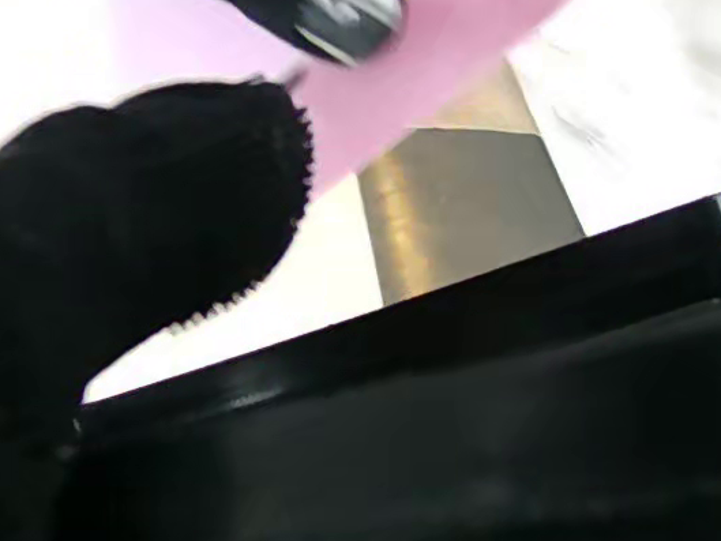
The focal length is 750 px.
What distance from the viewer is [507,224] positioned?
64.1 centimetres

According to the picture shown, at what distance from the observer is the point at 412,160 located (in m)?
0.702

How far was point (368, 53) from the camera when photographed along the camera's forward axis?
0.138 metres

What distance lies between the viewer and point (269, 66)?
152 mm

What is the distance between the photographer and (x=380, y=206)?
677mm
